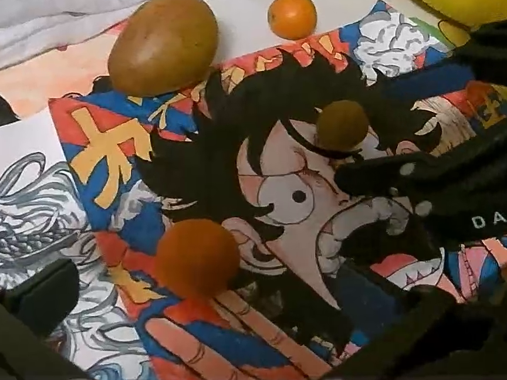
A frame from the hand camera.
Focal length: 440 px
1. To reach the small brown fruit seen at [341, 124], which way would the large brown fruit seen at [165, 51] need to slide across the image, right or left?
right
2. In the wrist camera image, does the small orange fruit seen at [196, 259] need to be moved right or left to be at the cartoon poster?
left
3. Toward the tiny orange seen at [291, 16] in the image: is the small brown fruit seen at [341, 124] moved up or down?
up
